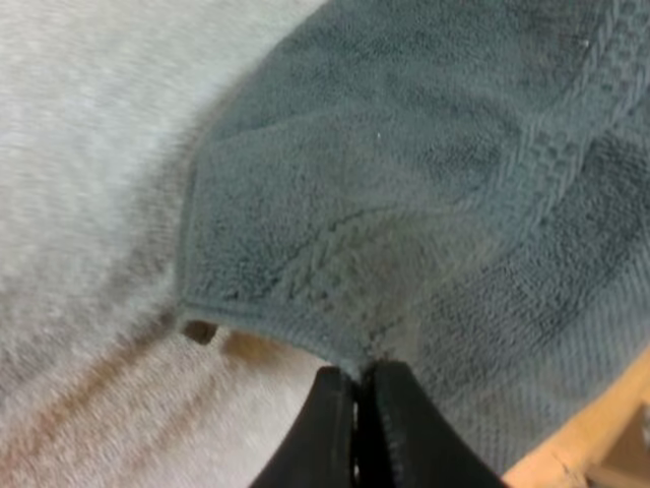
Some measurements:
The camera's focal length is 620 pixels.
**Question:** What's the distance to the spot at (x=65, y=200) from the camera position? Measure in cm.
**Answer:** Around 31.3 centimeters

**Question:** Distance of the spot at (x=134, y=398) from the lens? Measure in cm.
**Answer:** Around 31.6 centimeters

**Question:** In this picture, how far from the camera is the spot at (x=9, y=182)? Measure in cm.
**Answer:** Around 30.7 centimeters

**Question:** Measure the straight-line distance from the spot at (x=65, y=200) to the spot at (x=9, y=182). Measure in cm.
**Answer:** Around 2.7 centimeters

